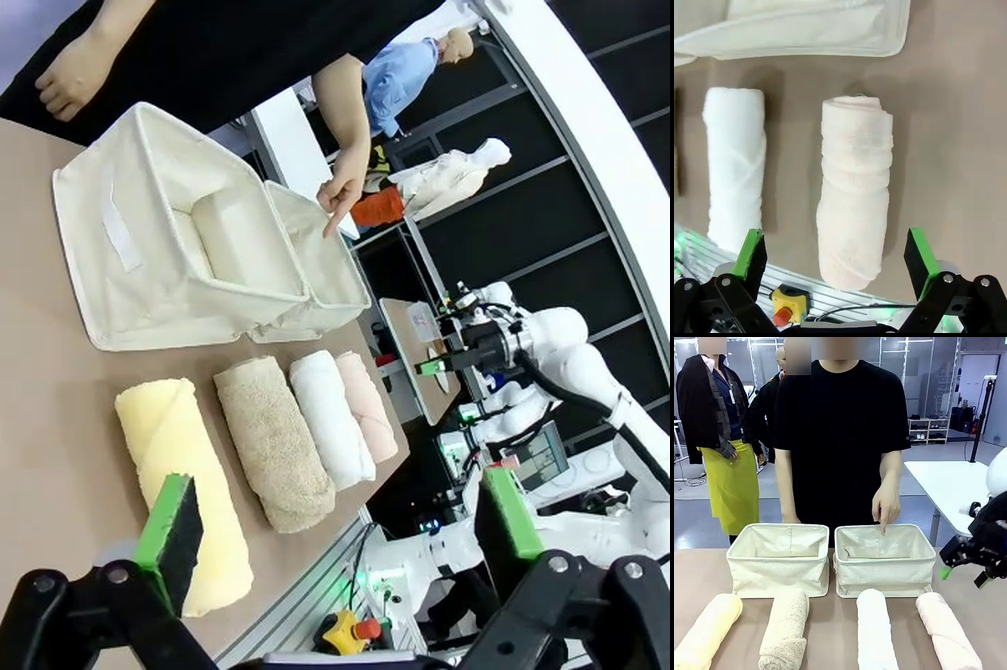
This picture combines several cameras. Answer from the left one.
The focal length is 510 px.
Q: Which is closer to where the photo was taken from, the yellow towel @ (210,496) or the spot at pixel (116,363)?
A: the yellow towel @ (210,496)
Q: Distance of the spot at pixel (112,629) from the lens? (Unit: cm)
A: 8.7 centimeters
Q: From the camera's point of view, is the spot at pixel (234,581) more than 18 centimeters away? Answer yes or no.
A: yes
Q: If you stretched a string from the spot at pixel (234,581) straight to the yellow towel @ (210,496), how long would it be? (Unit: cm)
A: 7.8 centimeters
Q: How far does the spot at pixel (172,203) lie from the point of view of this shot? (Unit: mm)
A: 655 millimeters
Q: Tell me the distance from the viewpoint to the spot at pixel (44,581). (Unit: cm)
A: 8.7 centimeters
